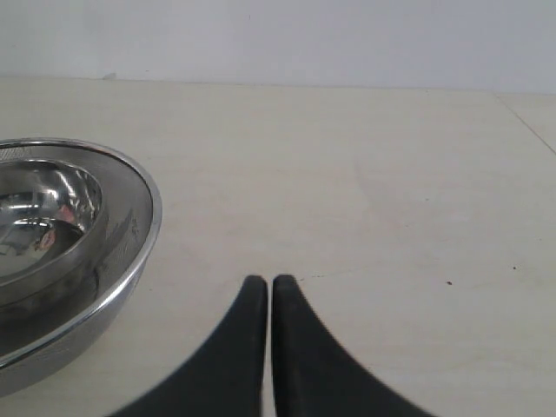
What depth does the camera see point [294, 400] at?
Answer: 63 millimeters.
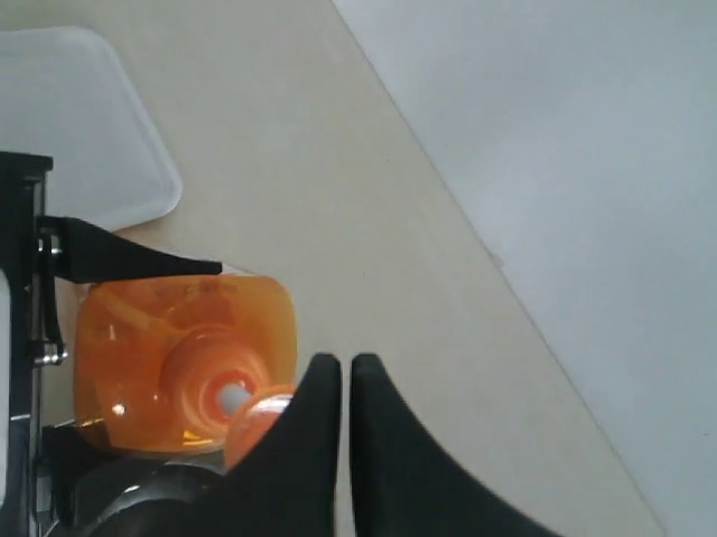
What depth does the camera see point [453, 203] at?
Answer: 590 millimeters.
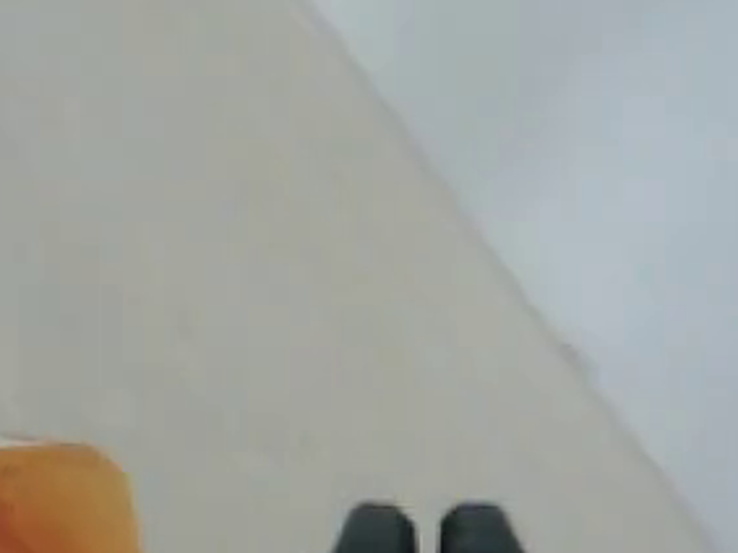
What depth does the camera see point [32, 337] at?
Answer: 540 millimeters.
